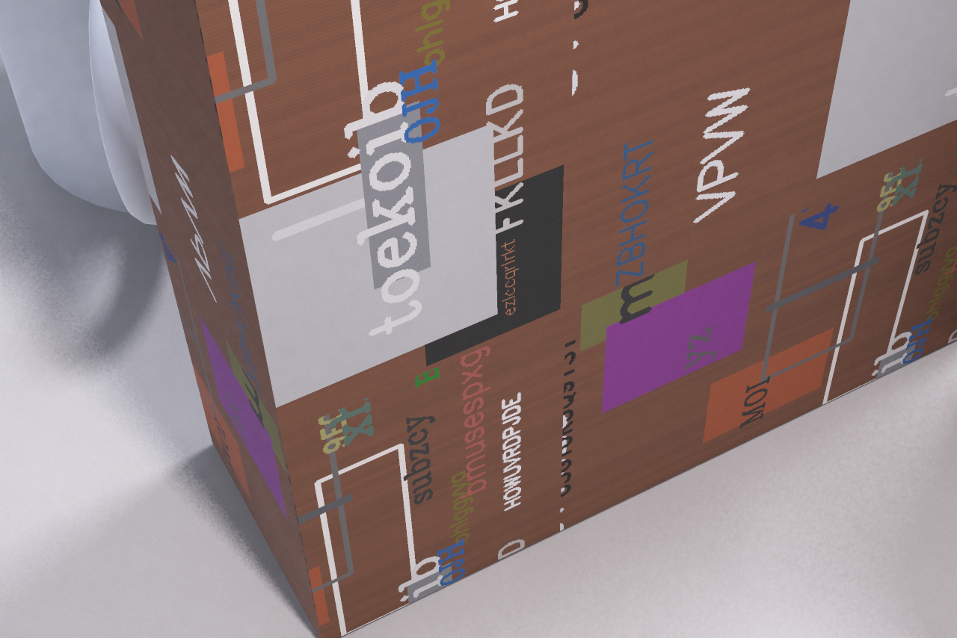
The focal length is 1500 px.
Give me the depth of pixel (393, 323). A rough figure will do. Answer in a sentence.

The camera sees pixel (393, 323) at a depth of 22 cm.

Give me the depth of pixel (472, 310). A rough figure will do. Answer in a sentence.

The camera sees pixel (472, 310) at a depth of 23 cm.

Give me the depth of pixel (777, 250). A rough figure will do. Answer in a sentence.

The camera sees pixel (777, 250) at a depth of 26 cm.

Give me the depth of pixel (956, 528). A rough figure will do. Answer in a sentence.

The camera sees pixel (956, 528) at a depth of 29 cm.

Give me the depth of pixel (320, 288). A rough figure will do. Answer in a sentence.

The camera sees pixel (320, 288) at a depth of 21 cm.

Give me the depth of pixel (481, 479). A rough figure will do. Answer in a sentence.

The camera sees pixel (481, 479) at a depth of 27 cm.

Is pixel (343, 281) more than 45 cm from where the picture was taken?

no

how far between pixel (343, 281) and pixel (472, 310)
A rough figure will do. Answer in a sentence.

The segment joining pixel (343, 281) and pixel (472, 310) has a length of 3 cm.

